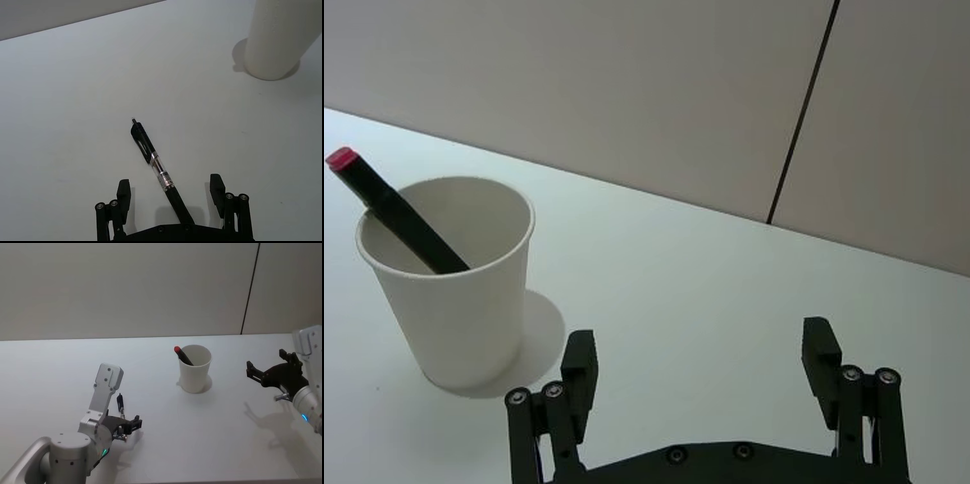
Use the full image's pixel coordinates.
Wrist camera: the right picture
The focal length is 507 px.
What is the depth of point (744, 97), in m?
0.438
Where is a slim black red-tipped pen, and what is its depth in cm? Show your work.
Position in the image: (400, 219)
Edge pixels: (385, 226), (408, 204)
Size in pixels = √((408 - 385)² + (226 - 204)²) = 32 px
True size ≈ 1.7 cm
Depth = focal length × true size / size in pixels = 507 × 1.7 / 32 = 26.9 cm
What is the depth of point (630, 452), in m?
0.308
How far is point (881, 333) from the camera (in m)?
0.414
